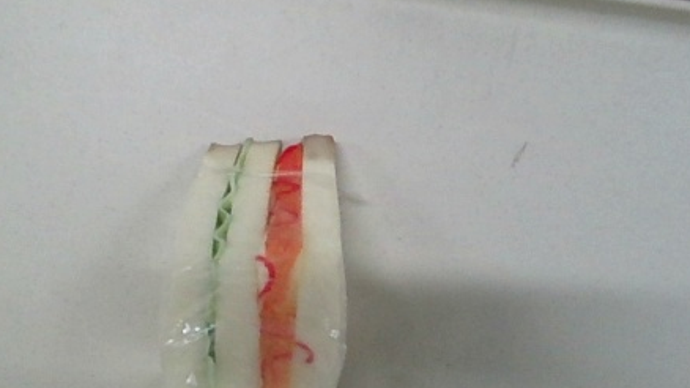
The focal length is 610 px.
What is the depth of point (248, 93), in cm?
21.9
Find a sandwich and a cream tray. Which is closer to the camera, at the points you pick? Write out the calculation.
Sandwich: at (252, 358), depth ≈ 17.4 cm
Cream tray: at (599, 153), depth ≈ 21.8 cm
Depths: 17.4 < 21.8
Closer to the camera: sandwich
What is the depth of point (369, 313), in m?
0.22
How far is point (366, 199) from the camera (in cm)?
22.1
